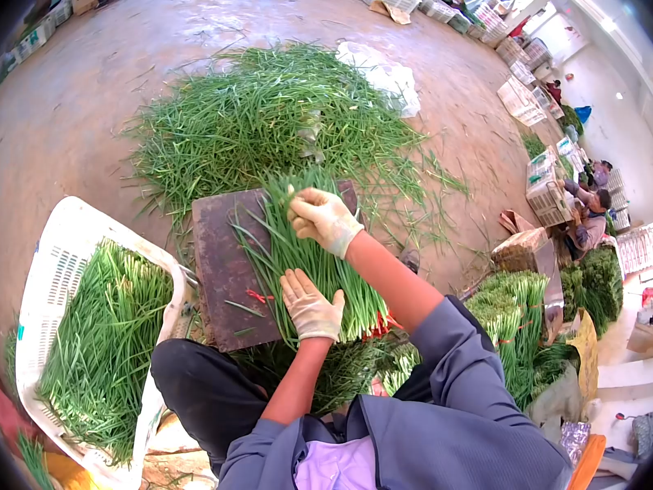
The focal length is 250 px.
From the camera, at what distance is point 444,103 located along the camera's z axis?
1.490 metres

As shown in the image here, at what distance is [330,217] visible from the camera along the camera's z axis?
15.62 inches

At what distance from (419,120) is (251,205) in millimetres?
1222

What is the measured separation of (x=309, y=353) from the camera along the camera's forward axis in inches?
17.65

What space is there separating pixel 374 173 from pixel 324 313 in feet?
2.494

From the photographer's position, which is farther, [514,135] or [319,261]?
[514,135]

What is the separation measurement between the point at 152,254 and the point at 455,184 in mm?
1417

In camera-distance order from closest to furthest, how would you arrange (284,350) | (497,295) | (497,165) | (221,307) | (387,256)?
(387,256) < (221,307) < (284,350) < (497,295) < (497,165)

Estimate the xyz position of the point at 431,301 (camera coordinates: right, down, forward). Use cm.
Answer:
(17.2, 9.1, 37.6)

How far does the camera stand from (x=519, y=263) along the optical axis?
39.98 inches

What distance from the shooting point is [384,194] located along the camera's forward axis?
3.446 feet

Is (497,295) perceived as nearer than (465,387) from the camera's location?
No

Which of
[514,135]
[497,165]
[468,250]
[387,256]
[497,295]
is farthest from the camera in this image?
[514,135]

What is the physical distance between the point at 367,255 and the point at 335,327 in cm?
19.3

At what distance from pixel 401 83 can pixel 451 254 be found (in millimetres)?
1004

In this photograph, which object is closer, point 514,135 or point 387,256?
point 387,256

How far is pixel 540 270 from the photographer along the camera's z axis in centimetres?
90.5

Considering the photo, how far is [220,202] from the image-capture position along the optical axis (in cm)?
56.9

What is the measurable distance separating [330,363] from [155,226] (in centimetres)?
78.0

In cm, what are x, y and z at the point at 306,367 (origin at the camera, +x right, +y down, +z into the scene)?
(-3.8, 23.1, 43.1)

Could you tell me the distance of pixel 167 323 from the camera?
0.393 meters

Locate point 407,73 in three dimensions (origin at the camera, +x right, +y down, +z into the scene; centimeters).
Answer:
(49.3, -104.0, 120.4)

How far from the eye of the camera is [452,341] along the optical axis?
1.080 feet
